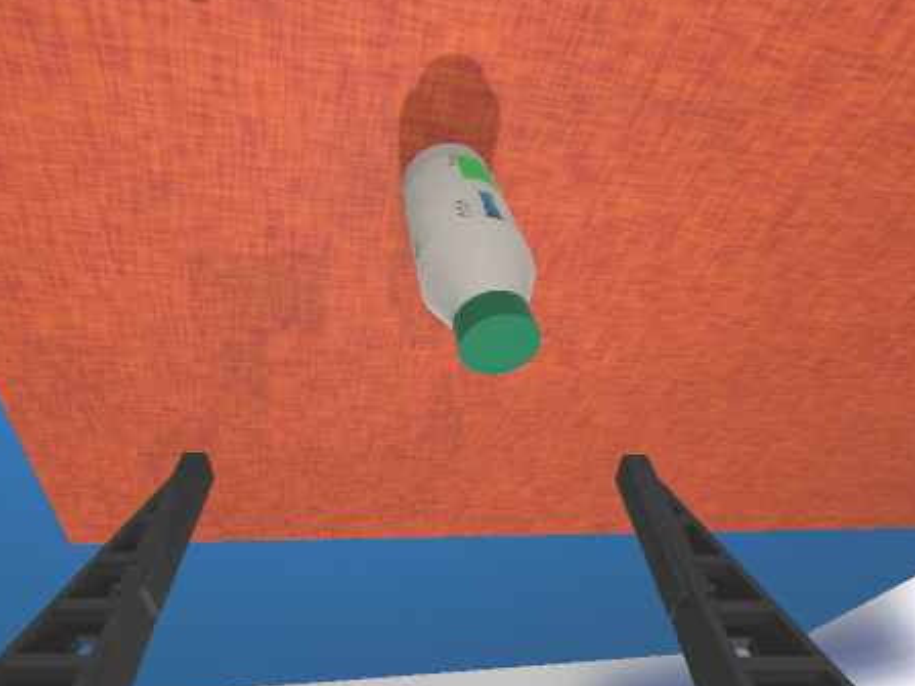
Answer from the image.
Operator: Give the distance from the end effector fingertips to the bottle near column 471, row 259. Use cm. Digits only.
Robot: 9
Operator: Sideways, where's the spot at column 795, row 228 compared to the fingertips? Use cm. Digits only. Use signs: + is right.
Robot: +24
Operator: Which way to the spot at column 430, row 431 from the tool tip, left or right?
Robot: right
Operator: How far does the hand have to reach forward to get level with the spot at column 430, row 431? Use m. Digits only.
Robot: 0.21
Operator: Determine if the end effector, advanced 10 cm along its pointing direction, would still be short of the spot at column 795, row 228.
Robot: Yep
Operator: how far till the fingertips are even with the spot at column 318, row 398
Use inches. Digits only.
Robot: 8
